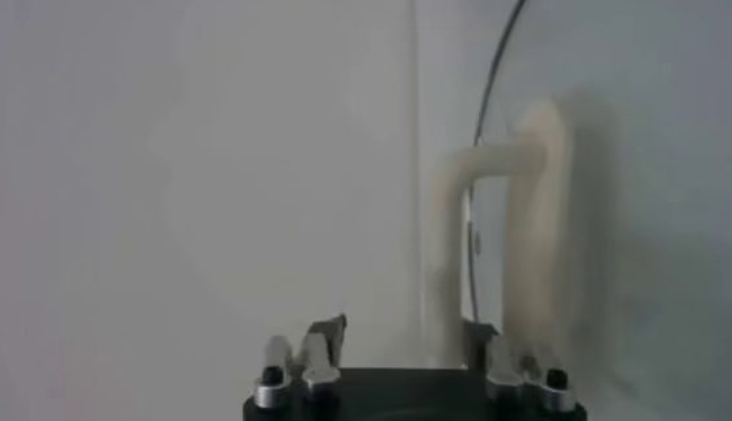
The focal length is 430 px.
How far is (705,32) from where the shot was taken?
12.2 cm

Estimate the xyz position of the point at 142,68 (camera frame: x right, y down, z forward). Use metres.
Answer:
(-0.238, -0.151, 0.476)

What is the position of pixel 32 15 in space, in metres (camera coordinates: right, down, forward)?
(-0.343, -0.200, 0.465)

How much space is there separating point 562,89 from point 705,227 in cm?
9.2

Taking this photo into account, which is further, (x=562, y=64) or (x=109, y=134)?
(x=109, y=134)

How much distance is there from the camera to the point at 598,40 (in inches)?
6.52

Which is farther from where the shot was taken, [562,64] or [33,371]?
[33,371]

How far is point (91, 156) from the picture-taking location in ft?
1.588

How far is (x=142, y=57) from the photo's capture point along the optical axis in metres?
0.475

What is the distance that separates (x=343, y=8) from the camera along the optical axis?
0.481 meters

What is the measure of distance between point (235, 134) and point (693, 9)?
17.28 inches

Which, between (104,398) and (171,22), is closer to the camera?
(171,22)

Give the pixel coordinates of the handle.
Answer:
(522, 227)

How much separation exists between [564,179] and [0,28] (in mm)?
565

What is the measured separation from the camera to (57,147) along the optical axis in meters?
0.481

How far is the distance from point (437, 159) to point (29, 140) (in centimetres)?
43.5

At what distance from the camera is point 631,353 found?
0.149 metres

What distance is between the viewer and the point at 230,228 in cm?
50.4
